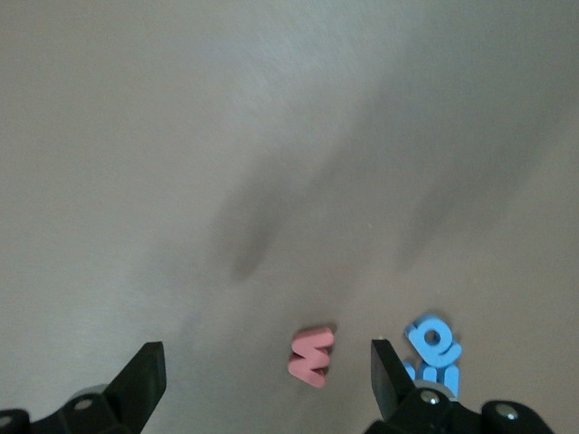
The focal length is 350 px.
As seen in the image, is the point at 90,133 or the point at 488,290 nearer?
the point at 90,133

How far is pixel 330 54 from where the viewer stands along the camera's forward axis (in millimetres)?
199

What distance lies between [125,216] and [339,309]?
0.460 ft

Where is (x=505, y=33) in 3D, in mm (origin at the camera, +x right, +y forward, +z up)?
(124, 201, 107)

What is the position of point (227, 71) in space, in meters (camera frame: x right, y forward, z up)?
(-0.036, 0.197, 0.083)

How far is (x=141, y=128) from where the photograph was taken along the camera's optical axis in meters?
0.199

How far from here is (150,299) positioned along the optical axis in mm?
211

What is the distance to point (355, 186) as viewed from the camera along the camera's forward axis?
8.18 inches

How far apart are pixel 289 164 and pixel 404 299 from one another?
0.360 ft

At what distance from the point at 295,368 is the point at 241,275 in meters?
0.068

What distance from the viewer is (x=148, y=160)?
0.201 metres

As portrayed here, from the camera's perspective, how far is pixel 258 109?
0.658ft

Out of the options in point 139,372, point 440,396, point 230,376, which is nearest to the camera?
point 440,396

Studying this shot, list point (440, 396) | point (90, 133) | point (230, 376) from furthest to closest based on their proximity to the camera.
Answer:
point (230, 376), point (90, 133), point (440, 396)

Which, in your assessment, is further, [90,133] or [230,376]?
[230,376]

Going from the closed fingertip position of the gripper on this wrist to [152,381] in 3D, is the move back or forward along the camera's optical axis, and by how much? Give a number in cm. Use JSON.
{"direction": "back", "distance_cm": 2.8}

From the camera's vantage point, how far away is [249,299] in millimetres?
213

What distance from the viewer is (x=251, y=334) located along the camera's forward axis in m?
0.216

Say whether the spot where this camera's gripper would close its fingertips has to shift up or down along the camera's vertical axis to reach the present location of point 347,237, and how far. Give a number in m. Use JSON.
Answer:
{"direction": "up", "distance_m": 0.048}

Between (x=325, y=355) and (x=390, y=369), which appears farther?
(x=325, y=355)

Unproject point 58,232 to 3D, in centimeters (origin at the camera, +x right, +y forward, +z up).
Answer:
(-13.7, 20.4, -0.8)

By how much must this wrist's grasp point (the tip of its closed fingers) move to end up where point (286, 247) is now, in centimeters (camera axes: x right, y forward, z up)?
(0.8, 4.6, 4.3)

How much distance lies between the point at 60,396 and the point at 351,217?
0.694 ft

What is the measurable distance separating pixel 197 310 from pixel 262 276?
4.5 centimetres

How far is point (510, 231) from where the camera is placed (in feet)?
0.705

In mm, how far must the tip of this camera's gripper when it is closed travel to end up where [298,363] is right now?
62

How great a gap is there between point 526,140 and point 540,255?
7.2 cm
